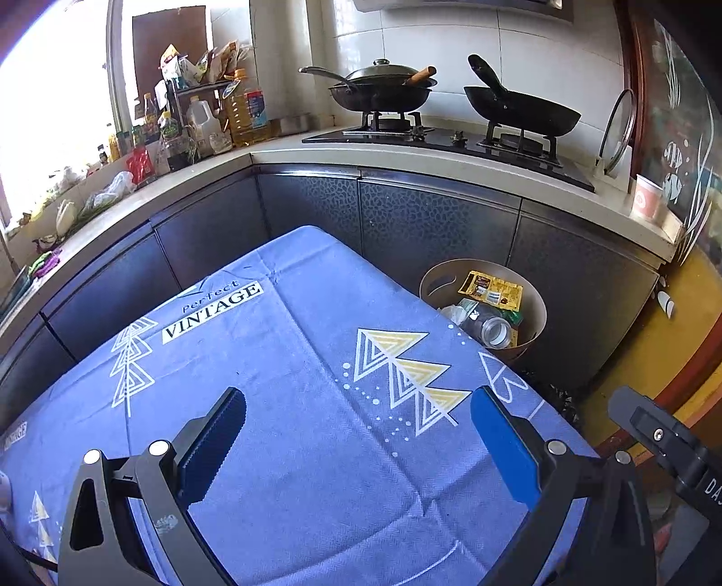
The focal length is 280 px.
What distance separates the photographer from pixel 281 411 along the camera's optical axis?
0.835 feet

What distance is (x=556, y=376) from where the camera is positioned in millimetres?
616

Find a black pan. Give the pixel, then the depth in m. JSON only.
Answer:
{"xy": [524, 111], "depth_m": 0.404}

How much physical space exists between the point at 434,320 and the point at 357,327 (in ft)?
0.300

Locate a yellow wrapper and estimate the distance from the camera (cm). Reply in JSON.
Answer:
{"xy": [492, 289], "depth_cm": 41.7}

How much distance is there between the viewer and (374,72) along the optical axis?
1.719ft

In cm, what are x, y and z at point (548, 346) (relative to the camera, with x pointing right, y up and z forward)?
(49.1, -9.3, 58.4)

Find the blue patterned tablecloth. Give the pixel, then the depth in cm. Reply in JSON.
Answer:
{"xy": [289, 370], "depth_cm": 28.8}

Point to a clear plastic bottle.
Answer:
(494, 331)

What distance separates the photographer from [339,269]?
0.399 meters

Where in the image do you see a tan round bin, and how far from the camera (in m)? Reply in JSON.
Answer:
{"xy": [537, 311], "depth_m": 0.389}

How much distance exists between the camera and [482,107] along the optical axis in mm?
484

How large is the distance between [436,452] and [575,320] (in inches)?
21.01

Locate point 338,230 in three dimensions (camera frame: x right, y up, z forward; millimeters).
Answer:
(-54, 224, 752)

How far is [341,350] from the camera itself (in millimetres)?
304

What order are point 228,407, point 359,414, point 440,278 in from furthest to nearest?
1. point 440,278
2. point 359,414
3. point 228,407

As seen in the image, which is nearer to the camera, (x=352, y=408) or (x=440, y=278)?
(x=352, y=408)

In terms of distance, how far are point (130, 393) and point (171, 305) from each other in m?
0.168

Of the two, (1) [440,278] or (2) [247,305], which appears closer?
(2) [247,305]

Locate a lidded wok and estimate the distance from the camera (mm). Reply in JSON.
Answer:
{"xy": [379, 88], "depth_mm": 547}

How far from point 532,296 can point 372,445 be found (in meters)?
0.370

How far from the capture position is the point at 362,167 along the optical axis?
59.1cm

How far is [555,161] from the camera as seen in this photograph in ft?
1.597
